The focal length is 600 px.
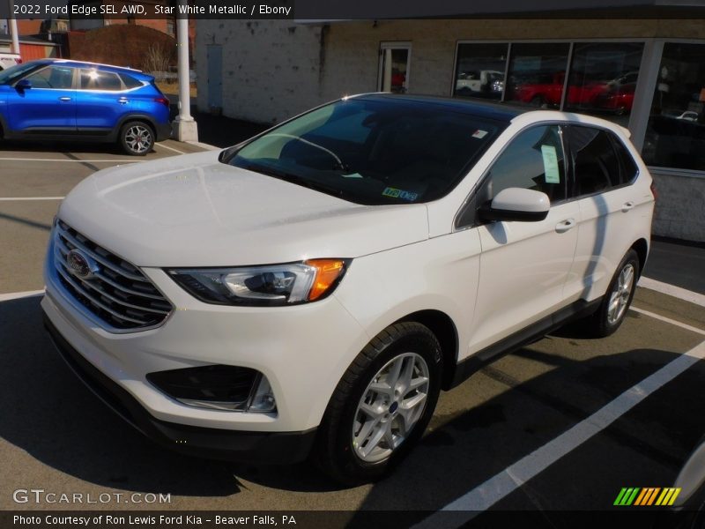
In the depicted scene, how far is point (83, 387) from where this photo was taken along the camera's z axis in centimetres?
334

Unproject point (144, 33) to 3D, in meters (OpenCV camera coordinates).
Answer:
(-14.87, -16.57, 43.25)

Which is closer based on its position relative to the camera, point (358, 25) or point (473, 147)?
point (473, 147)

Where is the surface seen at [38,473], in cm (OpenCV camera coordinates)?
(-140, 93, 270)

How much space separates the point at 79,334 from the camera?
2.61 metres

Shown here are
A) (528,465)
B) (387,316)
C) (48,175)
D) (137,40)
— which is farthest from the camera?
(137,40)

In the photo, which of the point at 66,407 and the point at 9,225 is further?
the point at 9,225

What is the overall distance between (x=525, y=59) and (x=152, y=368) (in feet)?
31.3

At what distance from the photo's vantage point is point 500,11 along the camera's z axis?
27.8 feet

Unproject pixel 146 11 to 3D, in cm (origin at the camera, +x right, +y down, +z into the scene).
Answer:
(-1758, -2158, 5159)

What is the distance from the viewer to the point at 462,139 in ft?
10.8

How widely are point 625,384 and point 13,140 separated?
11152 millimetres

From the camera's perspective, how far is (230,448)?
235 centimetres

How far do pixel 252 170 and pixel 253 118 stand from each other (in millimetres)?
15640

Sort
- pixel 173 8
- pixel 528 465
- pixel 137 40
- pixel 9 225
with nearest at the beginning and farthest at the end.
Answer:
pixel 528 465 → pixel 9 225 → pixel 173 8 → pixel 137 40

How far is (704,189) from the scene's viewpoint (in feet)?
28.0

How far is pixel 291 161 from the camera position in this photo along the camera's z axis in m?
3.49

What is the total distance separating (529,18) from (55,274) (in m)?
8.67

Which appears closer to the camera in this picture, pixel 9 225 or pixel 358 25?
pixel 9 225

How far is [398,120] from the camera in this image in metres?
3.60

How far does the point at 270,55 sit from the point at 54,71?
25.4 feet

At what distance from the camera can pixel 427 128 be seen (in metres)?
3.46

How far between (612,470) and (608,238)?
5.38ft
